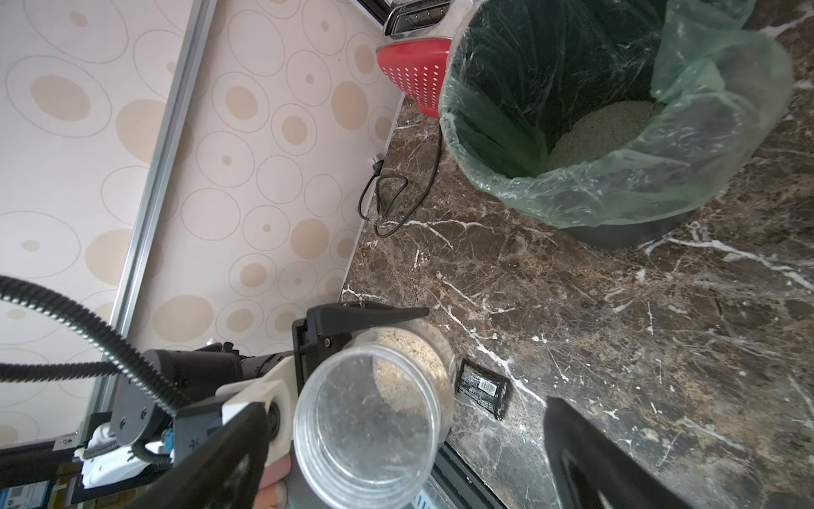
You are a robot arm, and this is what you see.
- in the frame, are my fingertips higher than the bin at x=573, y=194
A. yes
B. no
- B. no
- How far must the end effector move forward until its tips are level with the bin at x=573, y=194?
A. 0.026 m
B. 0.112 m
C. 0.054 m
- B. 0.112 m
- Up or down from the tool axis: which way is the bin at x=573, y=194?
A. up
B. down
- A. up
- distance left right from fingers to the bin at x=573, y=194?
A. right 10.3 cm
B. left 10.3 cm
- A. right 10.3 cm
